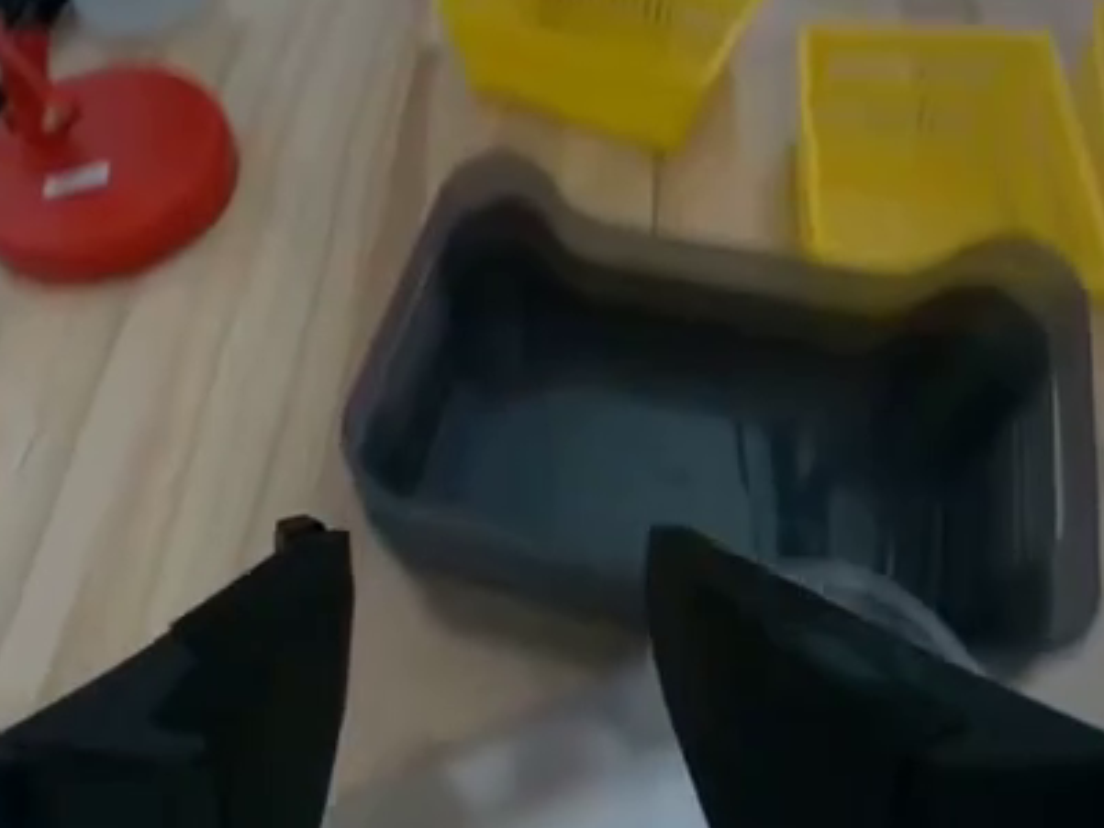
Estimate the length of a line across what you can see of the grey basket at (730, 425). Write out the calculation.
True span ≈ 20.7 cm
Opposite edges: (366, 356), (1095, 484)
Span in the image = √((1095 - 366)² + (484 - 356)²) = 740 px
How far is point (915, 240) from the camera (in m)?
0.434
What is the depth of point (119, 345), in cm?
43.9
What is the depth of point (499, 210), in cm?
32.2
